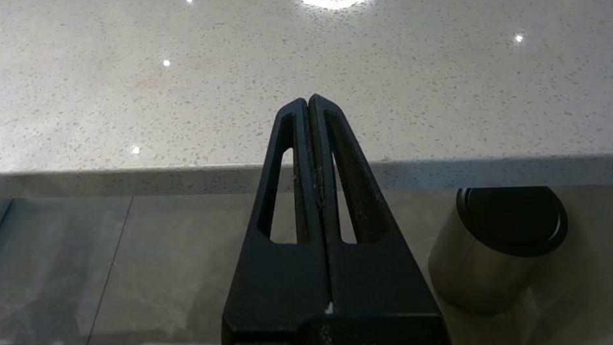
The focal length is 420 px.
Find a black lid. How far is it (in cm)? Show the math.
Position in the image: (515, 218)
Endpoints: (462, 221), (567, 221)
Size in pixels = 567 - 462 = 105 px
Real size ≈ 19.6 cm
Distance from the camera = focal length × real size / size in pixels = 420 × 19.6 / 105 = 78.4 cm
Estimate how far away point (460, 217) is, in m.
0.835
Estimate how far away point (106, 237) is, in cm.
121.1
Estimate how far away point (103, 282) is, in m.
1.119
